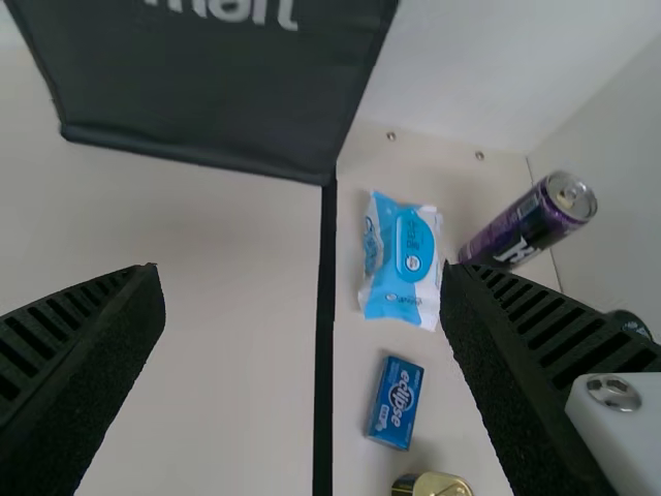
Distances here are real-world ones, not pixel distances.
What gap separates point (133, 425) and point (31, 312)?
0.964ft

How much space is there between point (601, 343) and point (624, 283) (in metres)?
0.468

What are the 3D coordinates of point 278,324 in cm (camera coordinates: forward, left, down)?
(40.1, 5.2, 7.6)

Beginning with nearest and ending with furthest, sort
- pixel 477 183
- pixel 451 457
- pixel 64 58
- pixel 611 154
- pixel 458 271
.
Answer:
pixel 458 271
pixel 64 58
pixel 451 457
pixel 611 154
pixel 477 183

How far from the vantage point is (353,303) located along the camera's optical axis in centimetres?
43.4

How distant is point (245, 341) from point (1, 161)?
11.85 inches

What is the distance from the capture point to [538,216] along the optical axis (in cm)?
38.1

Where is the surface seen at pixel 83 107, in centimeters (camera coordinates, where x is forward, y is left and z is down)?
(39.9, 24.7, -13.9)

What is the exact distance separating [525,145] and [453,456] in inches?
17.72

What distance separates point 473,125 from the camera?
22.62 inches

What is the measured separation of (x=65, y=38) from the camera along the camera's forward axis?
333 mm

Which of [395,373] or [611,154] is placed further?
[611,154]

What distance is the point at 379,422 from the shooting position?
1.213 ft

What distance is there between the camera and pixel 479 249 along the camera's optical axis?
0.458 m

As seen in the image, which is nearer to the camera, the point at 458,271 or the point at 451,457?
the point at 458,271

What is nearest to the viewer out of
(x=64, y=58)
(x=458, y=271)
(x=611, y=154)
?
(x=458, y=271)

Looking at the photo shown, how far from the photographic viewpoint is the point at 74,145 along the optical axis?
16.84 inches

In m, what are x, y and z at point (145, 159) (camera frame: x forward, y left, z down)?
(0.443, 0.204, -0.096)

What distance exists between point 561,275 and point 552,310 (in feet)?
1.696

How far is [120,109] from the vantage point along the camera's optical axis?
0.399 metres

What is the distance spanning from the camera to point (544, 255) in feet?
1.794

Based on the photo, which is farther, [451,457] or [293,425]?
[451,457]

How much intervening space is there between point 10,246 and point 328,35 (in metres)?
0.338
